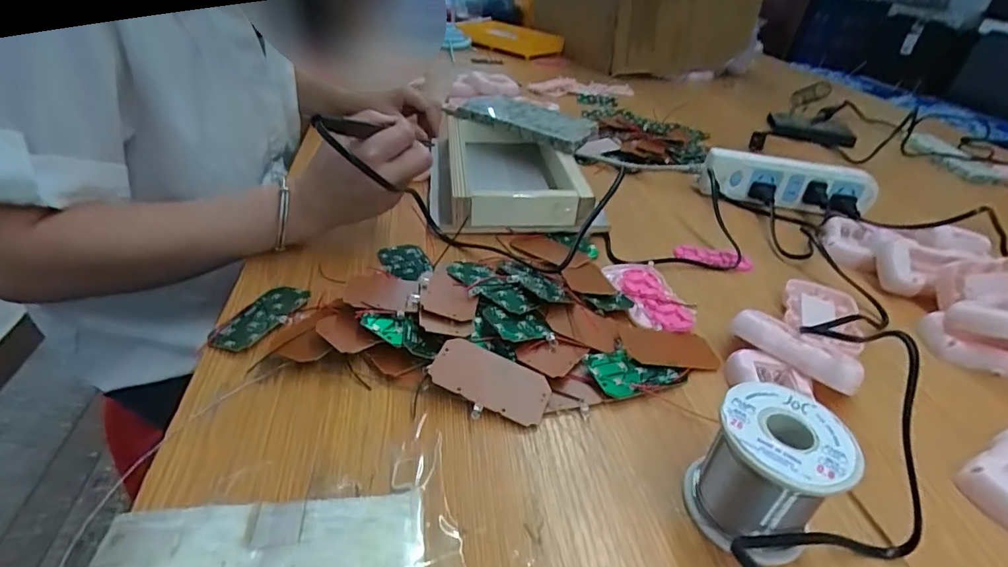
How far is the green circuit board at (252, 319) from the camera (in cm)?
36.5
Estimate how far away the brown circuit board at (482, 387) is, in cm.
32.3
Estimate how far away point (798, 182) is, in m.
0.60
